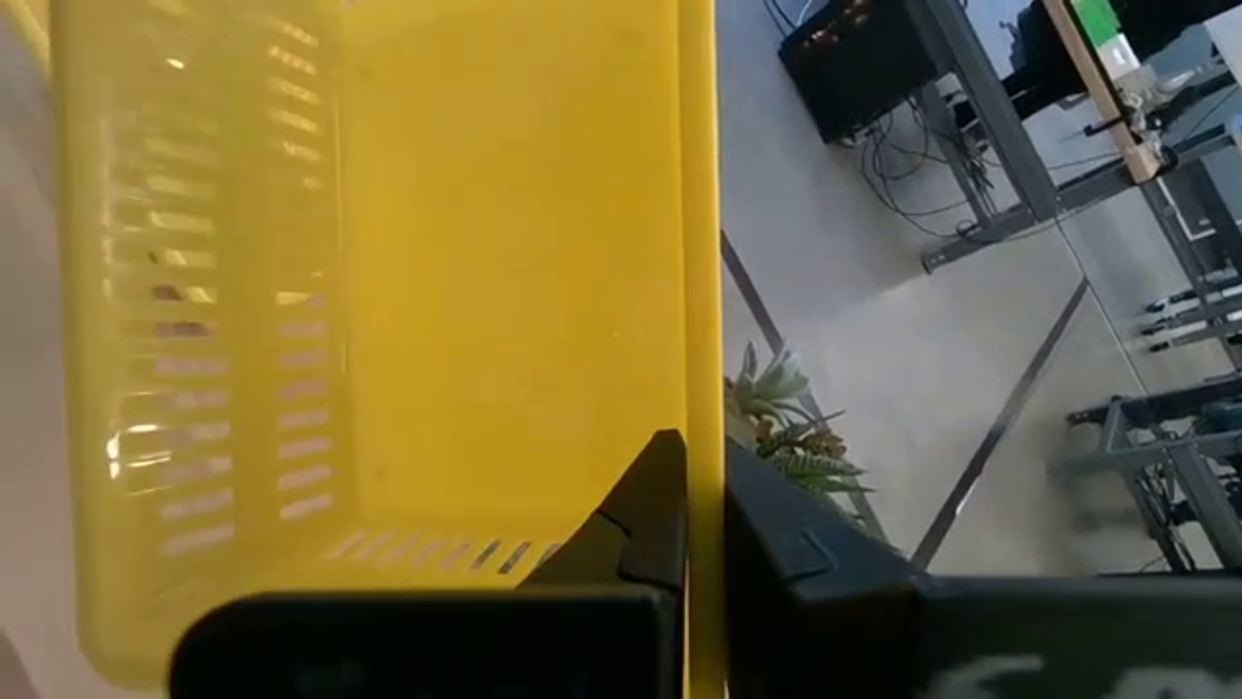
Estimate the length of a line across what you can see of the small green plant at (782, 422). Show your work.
Actual size ≈ 8.5 cm
Edges: (742, 372), (840, 492)
Apparent size = √((840 - 742)² + (492 - 372)²) = 155 px
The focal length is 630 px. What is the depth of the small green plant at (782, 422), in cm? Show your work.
Depth = focal length · actual size / apparent size = 630 · 8.5 / 155 = 34.5 cm
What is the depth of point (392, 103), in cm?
17.8
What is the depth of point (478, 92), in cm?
17.4
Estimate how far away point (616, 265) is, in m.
0.170
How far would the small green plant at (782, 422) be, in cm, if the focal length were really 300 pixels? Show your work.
Depth = focal length · actual size / apparent size = 300 · 8.5 / 155 = 16.5 cm
